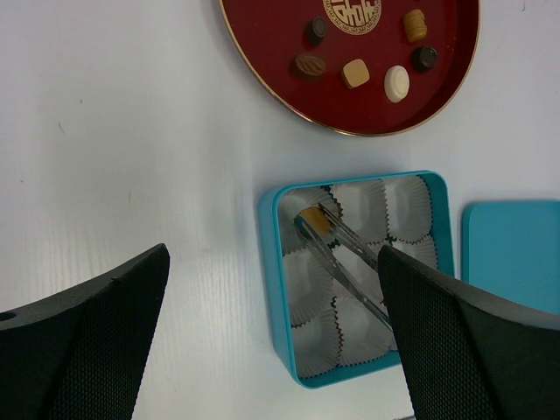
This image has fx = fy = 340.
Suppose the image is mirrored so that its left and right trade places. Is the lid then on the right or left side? left
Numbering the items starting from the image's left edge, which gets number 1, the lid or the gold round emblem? the gold round emblem
